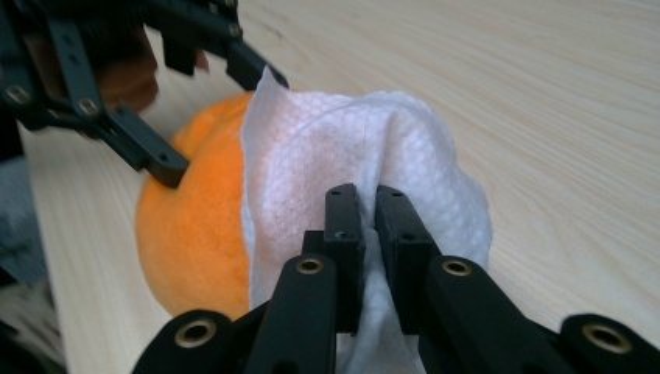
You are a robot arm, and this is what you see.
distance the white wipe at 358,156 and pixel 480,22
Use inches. Around 11.6 inches.
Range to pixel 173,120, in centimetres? It's about 29.6 centimetres away.
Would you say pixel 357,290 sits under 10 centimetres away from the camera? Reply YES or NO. YES
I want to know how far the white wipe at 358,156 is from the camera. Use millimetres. 121 millimetres.
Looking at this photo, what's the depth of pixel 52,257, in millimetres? It's about 220 millimetres away.
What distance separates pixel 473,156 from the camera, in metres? Roughly 0.227 metres.
